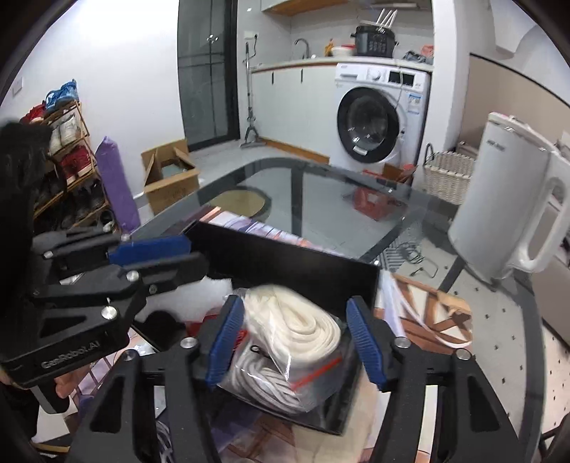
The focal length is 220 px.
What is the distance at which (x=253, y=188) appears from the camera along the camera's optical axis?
0.468 metres

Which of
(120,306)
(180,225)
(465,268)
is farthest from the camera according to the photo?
(180,225)

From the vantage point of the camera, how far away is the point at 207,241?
0.680 ft

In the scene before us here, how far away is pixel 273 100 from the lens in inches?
68.68

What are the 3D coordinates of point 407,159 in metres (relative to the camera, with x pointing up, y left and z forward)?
(0.502, -0.639, 1.066)

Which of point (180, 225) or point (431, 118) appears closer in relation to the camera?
point (180, 225)

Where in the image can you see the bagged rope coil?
[299,342]

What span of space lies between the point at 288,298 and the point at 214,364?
90mm

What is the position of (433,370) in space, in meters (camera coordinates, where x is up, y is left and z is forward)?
(-0.045, -0.050, 0.059)

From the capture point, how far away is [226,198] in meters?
0.430

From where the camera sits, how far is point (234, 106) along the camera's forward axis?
1.928 metres

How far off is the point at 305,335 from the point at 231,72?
2495mm

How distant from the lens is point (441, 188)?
0.774 m

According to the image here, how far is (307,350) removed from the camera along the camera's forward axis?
0.121m

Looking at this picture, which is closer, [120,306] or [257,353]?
[120,306]

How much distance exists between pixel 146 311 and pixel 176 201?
124.2 cm

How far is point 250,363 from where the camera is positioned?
4.76 inches

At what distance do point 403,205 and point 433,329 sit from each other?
26.9 centimetres
